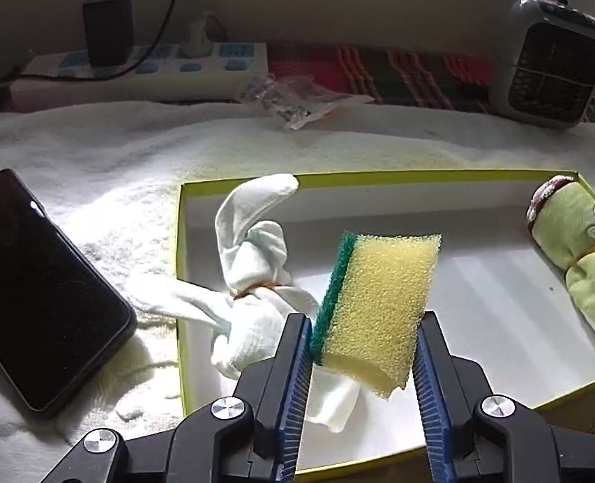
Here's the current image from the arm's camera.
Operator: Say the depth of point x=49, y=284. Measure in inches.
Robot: 7.8
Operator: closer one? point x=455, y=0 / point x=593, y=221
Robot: point x=593, y=221
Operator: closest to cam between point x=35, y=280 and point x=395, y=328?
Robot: point x=395, y=328
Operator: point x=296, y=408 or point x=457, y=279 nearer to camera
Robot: point x=296, y=408
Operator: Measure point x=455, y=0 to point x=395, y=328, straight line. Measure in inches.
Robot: 18.8
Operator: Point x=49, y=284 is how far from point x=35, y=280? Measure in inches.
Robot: 0.4
